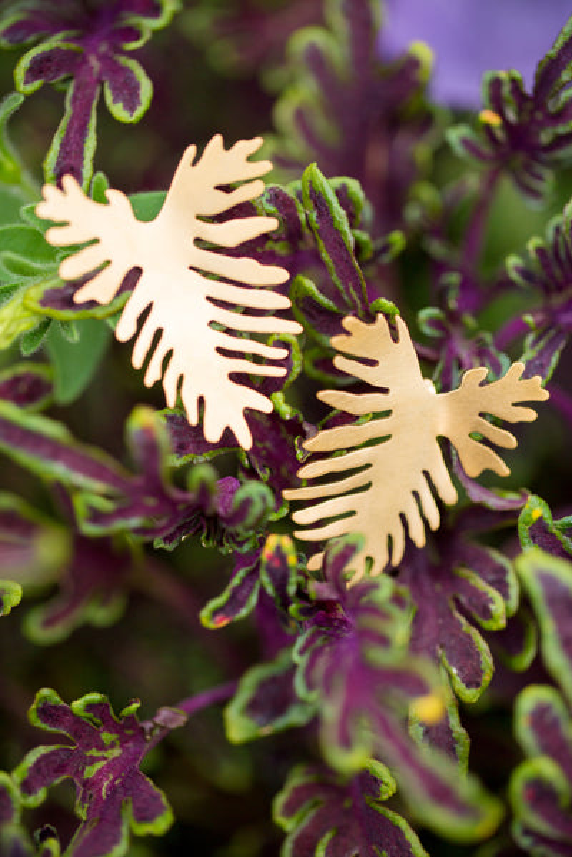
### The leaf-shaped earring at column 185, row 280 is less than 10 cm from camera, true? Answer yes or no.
No.

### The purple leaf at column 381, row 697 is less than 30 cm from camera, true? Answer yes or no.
Yes.

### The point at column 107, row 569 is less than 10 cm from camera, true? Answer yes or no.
No.

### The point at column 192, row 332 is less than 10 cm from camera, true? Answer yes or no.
No.

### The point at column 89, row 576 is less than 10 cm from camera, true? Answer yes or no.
No.

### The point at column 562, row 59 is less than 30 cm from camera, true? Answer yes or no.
Yes.

